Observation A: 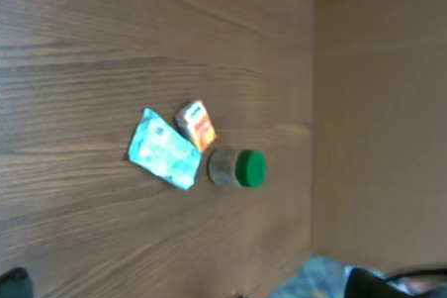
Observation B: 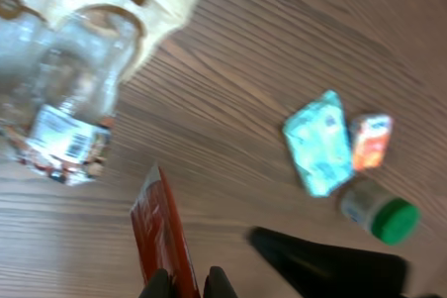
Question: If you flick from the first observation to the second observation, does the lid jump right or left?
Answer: Right.

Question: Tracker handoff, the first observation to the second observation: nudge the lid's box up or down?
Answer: Down.

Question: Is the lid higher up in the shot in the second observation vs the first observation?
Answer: No.

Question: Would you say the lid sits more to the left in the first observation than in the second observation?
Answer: Yes.

